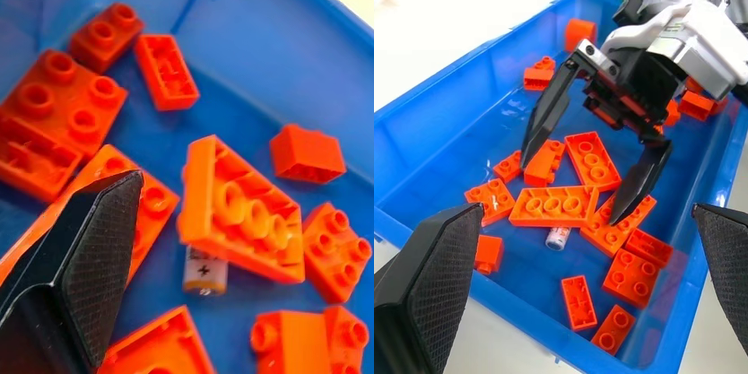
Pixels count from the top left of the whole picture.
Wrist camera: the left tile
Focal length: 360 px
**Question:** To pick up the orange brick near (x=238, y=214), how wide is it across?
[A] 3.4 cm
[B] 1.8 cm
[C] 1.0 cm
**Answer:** A

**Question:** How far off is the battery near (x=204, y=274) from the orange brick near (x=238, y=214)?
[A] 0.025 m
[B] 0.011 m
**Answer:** A

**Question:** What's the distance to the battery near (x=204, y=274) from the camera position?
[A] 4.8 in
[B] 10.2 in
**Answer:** A

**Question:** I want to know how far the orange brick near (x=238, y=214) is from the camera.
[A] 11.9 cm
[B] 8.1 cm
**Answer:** A

